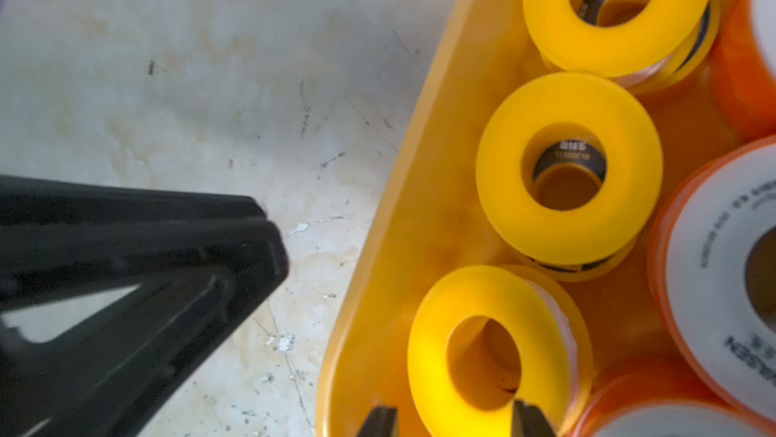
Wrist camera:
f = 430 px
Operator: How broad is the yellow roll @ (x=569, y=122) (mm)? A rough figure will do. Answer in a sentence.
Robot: To fit around the yellow roll @ (x=569, y=122), the fingers should spread 54 millimeters.
